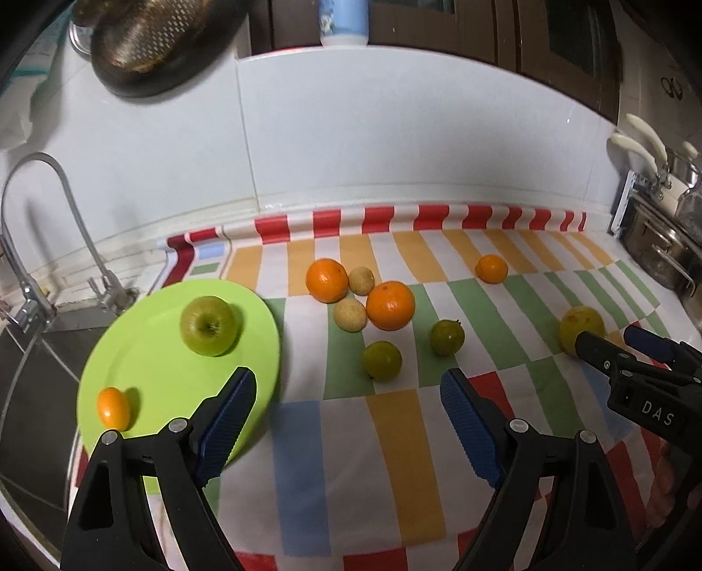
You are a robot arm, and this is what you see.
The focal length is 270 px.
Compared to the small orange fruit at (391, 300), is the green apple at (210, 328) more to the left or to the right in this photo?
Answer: Left
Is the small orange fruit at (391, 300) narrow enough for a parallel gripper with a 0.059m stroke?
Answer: Yes
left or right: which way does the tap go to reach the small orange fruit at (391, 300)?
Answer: Right
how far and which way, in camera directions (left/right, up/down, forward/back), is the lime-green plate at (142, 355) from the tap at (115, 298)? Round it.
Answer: 0.11m to the right, 0.06m down, 0.06m back
